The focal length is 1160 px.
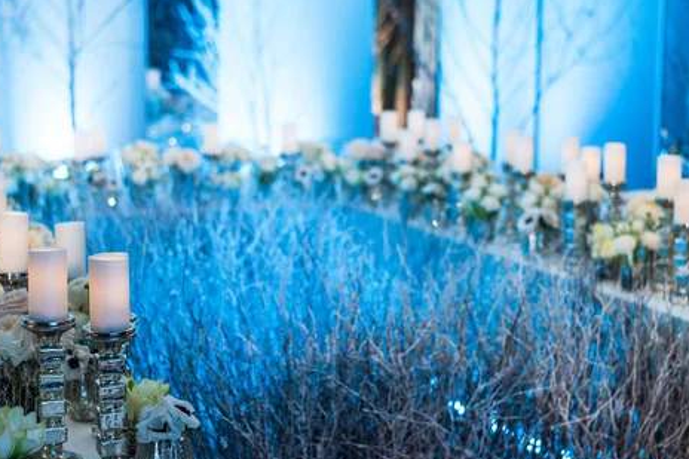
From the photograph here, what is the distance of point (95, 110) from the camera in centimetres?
719

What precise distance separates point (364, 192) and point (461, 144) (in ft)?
2.40

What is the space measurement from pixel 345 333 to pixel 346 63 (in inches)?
200

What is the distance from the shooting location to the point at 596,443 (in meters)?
2.41

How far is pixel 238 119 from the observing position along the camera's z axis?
24.2 ft

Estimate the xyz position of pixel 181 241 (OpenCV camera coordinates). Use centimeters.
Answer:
(-53, 4, 375)

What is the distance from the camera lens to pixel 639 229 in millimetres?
3279

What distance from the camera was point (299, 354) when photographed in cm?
256

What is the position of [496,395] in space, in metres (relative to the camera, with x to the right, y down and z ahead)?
(0.33, 0.37, 2.53)

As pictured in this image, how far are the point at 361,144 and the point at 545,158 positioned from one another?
2.16m

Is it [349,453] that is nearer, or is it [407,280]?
[349,453]

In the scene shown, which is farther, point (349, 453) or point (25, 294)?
point (349, 453)

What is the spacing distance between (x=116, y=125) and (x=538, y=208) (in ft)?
13.4

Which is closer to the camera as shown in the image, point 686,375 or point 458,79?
point 686,375

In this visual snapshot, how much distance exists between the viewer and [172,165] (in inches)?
208

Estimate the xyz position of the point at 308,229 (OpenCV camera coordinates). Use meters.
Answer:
(-0.11, 0.00, 3.59)

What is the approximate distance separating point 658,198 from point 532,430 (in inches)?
43.5

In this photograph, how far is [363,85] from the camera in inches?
297

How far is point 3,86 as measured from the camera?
276 inches

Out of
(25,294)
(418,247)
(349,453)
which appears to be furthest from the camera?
(418,247)

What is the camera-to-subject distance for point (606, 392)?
250 centimetres

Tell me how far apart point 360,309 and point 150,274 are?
29.3 inches

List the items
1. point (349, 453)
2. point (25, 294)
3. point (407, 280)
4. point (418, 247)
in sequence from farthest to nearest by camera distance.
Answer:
point (418, 247)
point (407, 280)
point (349, 453)
point (25, 294)
